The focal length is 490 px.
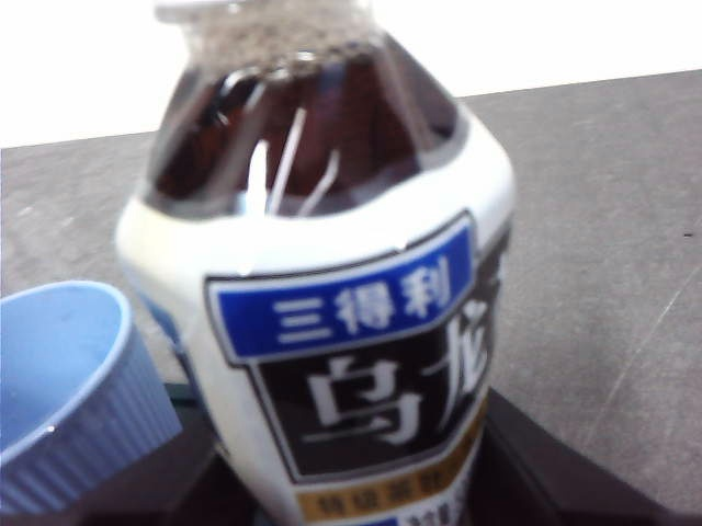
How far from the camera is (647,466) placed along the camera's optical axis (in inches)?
7.78

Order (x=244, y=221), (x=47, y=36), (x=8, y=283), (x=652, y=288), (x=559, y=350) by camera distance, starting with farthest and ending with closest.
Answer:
(x=47, y=36), (x=8, y=283), (x=652, y=288), (x=559, y=350), (x=244, y=221)

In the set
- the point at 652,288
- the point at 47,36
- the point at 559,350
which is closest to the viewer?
the point at 559,350

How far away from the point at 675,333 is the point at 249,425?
0.814 feet

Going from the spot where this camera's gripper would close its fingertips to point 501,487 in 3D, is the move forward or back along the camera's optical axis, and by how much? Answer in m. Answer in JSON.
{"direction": "back", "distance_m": 0.038}

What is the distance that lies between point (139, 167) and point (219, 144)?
22.99 inches

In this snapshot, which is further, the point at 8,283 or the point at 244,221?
the point at 8,283

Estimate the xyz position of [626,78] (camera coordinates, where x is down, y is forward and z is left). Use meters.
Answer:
(-0.193, 0.522, -0.280)

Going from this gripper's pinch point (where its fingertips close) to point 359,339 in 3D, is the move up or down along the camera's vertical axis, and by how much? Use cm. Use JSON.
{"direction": "up", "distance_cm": 2.0}

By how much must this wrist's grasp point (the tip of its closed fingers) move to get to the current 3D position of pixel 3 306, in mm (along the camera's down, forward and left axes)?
(-14, 51, 126)

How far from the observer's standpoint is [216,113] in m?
0.066

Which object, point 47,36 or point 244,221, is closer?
point 244,221

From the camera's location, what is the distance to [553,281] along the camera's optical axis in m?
0.294

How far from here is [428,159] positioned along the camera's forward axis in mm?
136

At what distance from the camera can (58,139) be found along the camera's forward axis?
704mm

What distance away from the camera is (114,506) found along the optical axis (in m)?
0.068

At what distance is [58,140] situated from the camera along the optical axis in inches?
27.70

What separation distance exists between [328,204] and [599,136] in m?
0.437

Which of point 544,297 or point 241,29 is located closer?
point 241,29

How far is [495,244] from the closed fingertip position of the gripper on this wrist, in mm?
168

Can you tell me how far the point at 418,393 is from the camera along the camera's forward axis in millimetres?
66

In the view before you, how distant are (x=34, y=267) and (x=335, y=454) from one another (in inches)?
17.93

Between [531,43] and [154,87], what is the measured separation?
438 mm

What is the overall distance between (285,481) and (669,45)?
57.5 centimetres

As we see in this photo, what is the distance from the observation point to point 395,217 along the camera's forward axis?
6.1 cm

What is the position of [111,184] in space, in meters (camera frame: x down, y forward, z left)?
(-0.086, 0.556, 0.278)

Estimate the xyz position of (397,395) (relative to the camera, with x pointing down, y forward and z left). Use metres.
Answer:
(0.018, 0.065, -0.005)
